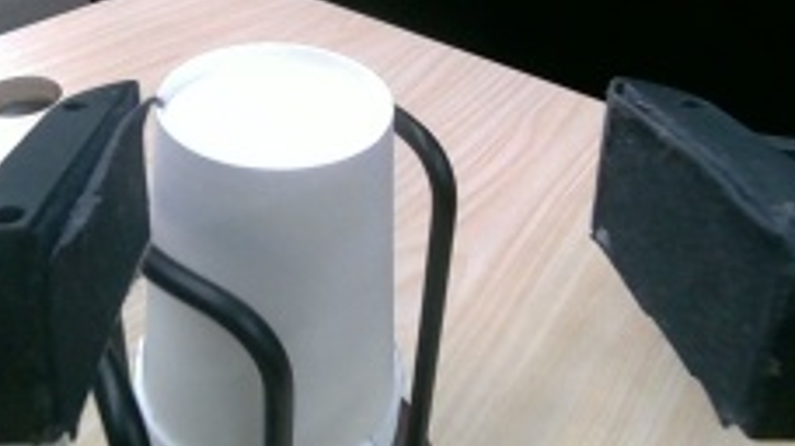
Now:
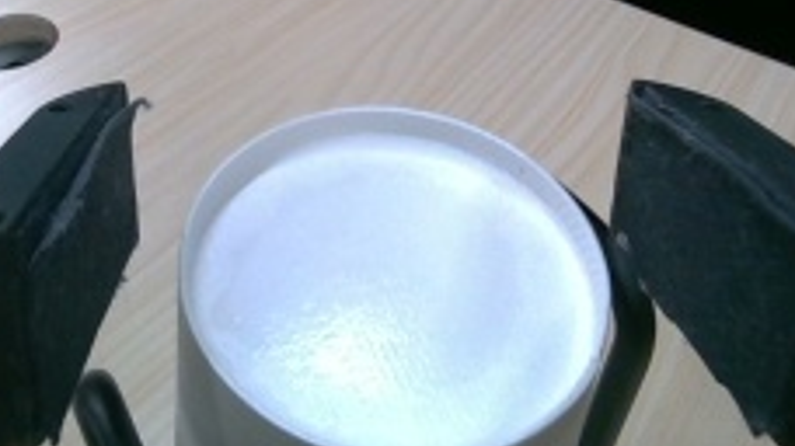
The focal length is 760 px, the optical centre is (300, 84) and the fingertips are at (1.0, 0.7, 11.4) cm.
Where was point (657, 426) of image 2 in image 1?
[531, 370]
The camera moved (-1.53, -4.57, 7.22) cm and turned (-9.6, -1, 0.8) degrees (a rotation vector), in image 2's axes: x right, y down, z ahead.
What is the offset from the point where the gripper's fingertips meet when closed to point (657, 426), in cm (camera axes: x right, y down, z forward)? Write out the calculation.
In image 1: (531, 370)
Lens distortion: small
Corrected for the turn = (531, 370) rotated by (9.6, 1, -0.8) degrees = (537, 230)
Shift in y = 230 − 426 = -196 px
Pixels from centre = 230 − 84 = 146 px
Depth = (focal length × move down − pixels from centre × move ahead) ÷ shift = (760 × (-4.57) − 146 × 7.22) ÷ (-196) = (-3473.2 − 1054.12) ÷ (-196) = -4527.32 ÷ (-196) = 23.1 cm
Right of the camera = (x − centre x) × depth ÷ focal length = (657 − 300) × 23.1 ÷ 760 = 10.9 cm
Down from the camera = (y − centre y) × depth ÷ focal length = (426 − 84) × 23.1 ÷ 760 = 10.4 cm
Offset = (right, down, depth) − fingertips = (10.9, 10.4, 23.1) − (1.0, 0.7, 11.4) = (9.9, 9.7, 11.7) cm
Would closing now pinch that exact spot? no
